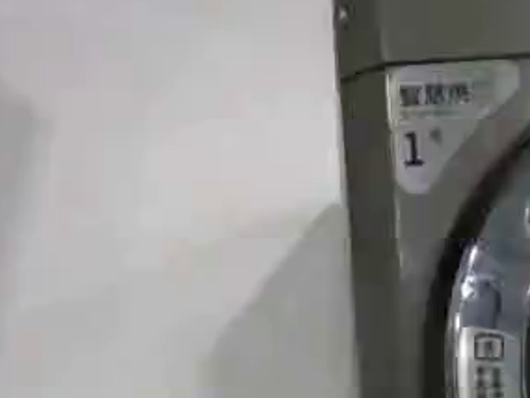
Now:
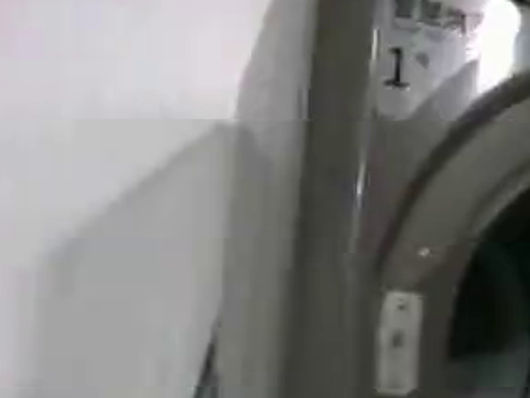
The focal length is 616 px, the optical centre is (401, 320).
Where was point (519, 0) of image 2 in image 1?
[517, 55]
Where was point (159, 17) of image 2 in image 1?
[266, 133]
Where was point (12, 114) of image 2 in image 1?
[170, 242]
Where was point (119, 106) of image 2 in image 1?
[248, 215]
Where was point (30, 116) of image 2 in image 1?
[183, 240]
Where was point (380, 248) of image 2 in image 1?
[428, 305]
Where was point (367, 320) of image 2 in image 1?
[427, 370]
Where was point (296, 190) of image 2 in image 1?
[353, 270]
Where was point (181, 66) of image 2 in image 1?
[291, 167]
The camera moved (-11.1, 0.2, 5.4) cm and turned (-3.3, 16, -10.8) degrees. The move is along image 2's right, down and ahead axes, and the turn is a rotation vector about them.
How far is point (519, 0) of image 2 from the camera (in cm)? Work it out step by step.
Same point in image 1: (517, 55)
Lens distortion: small
Without the rotation = (517, 55) rotated by (3.3, -16, 10.8) degrees = (396, 30)
Parallax in x = 396 - 519 = -123 px
Pixels from centre = 396 - 401 = -5 px
Depth = (focal length × move right - pixels from centre × move ahead) / parallax = (616 × (-11.1) - (-5) × 5.4) / (-123) = (-6837.6 - (-27)) / (-123) = -6810.6 / (-123) = 55.4 cm
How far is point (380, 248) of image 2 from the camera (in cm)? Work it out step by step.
Same point in image 1: (428, 305)
Lens distortion: small
Without the rotation = (428, 305) rotated by (3.3, -16, 10.8) degrees = (260, 257)
Parallax in x = 260 - 380 = -120 px
Pixels from centre = 260 - 401 = -141 px
Depth = (focal length × move right - pixels from centre × move ahead) / parallax = (616 × (-11.1) - (-141) × 5.4) / (-120) = (-6837.6 - (-761.4)) / (-120) = -6076.2 / (-120) = 50.6 cm
